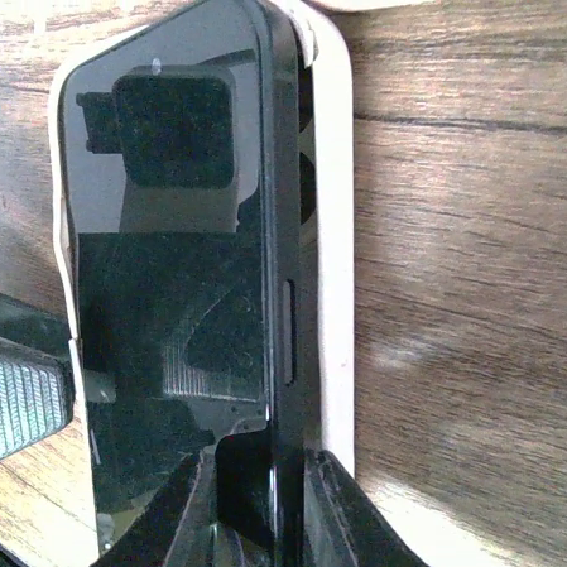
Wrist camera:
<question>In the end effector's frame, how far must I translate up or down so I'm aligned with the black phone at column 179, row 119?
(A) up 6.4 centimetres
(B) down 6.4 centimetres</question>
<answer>A</answer>
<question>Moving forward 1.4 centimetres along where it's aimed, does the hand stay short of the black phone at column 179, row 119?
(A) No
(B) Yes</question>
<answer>B</answer>
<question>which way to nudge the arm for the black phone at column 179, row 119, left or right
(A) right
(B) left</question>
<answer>B</answer>
